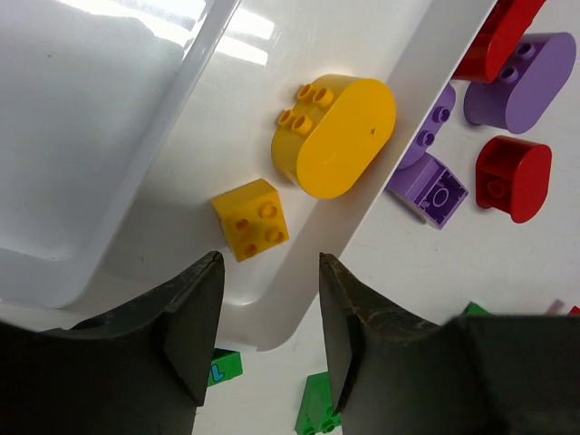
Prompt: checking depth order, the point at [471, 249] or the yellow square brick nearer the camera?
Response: Should be the yellow square brick.

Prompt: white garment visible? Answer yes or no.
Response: No.

